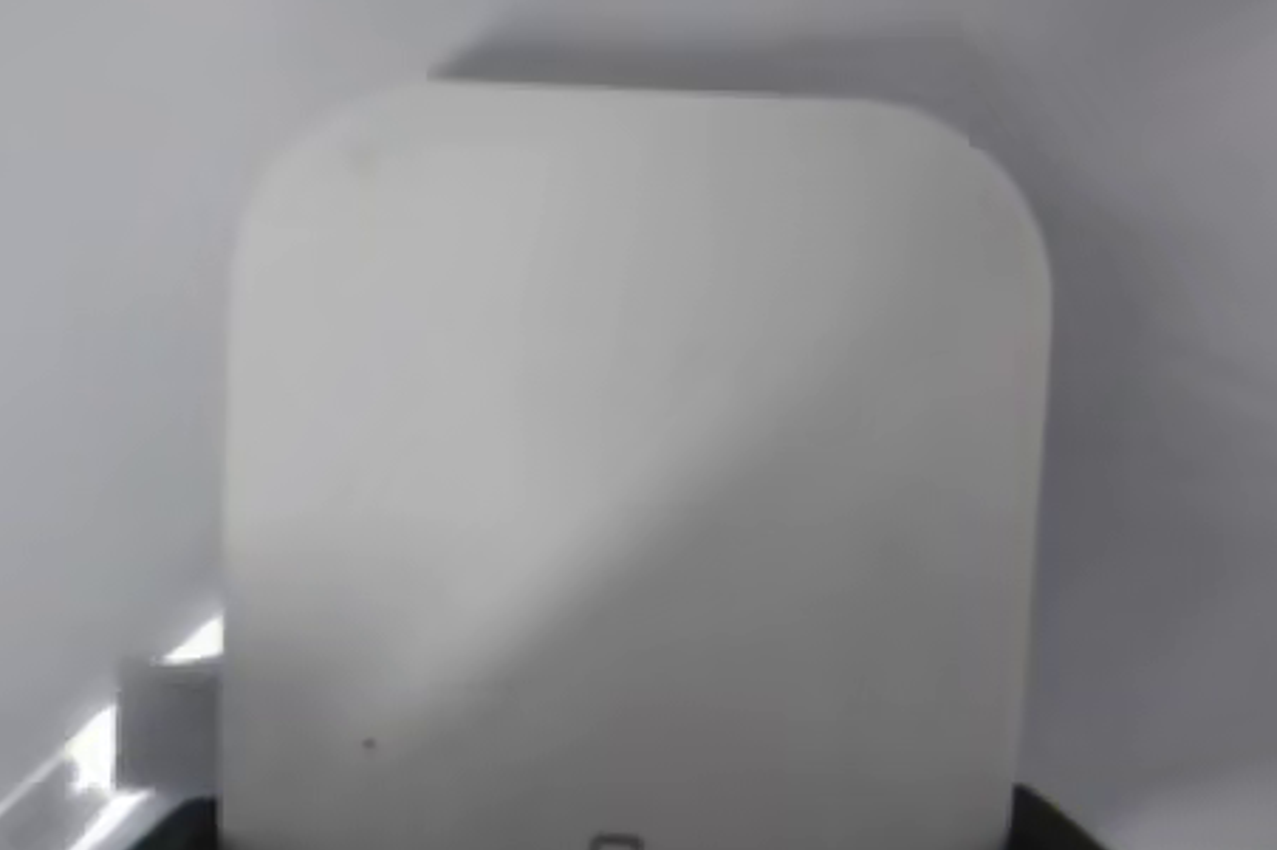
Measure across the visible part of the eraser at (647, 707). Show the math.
Physical span ≈ 6.0 cm
Edge pixels: (223, 700), (1017, 714)
Span in the image = √((1017 - 223)² + (714 - 700)²) = 794 px
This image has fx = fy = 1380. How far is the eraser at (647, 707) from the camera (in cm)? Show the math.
Depth = focal length · physical span / span in the image = 1380 · 6.0 / 794 = 10.4 cm
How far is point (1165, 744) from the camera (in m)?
0.155
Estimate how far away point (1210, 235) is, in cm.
14.5
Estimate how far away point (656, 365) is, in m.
0.102
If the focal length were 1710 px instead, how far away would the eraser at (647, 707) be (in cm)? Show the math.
Depth = focal length · physical span / span in the image = 1710 · 6.0 / 794 = 12.9 cm
